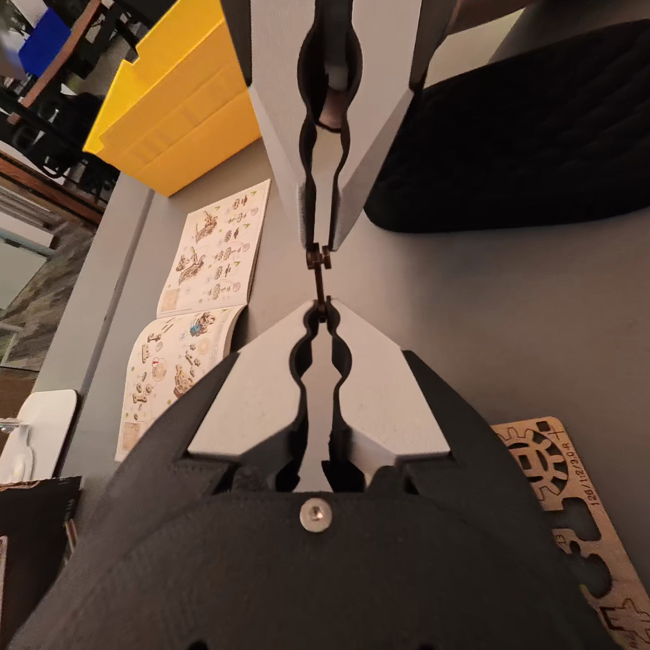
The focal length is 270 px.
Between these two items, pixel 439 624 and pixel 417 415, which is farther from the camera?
pixel 417 415

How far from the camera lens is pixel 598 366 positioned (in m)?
0.128

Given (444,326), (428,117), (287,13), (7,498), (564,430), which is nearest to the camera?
(287,13)

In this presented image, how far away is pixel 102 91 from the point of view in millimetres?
4159

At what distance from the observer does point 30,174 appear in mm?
1669

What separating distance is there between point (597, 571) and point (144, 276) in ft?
1.555

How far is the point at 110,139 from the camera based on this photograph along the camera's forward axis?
32.8cm

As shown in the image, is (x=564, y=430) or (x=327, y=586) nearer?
(x=327, y=586)

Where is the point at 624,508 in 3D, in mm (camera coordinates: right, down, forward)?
(121, 74, 110)

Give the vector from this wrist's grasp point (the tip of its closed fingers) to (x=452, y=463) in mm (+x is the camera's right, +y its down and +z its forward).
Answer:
(30, 46, -90)

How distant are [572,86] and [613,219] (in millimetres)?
84

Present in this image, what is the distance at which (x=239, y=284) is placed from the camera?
26.7cm

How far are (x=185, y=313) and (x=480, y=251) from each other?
0.925 ft

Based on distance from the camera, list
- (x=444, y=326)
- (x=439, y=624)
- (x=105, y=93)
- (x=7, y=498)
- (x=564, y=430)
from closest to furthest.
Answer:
(x=439, y=624), (x=564, y=430), (x=444, y=326), (x=7, y=498), (x=105, y=93)

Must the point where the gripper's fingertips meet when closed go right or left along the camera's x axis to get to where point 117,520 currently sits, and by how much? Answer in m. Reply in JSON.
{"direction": "left", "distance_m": 0.040}

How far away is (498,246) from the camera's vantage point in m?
0.168

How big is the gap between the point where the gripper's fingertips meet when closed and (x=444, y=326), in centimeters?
7.7

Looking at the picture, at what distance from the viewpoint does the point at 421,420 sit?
2.83 inches

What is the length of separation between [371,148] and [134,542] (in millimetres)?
132

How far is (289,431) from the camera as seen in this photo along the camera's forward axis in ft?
0.228

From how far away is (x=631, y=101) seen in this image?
0.141 meters

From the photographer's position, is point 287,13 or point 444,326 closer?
point 287,13

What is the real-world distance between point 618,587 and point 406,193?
21.6 centimetres

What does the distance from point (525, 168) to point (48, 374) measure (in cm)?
61.5

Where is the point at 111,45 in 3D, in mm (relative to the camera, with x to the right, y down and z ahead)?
(-3897, -5102, 4979)

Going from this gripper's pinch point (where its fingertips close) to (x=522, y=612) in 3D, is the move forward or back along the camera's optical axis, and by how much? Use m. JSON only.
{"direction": "back", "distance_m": 0.113}

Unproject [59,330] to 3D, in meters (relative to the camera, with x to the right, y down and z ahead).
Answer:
(-0.438, 0.009, 0.451)
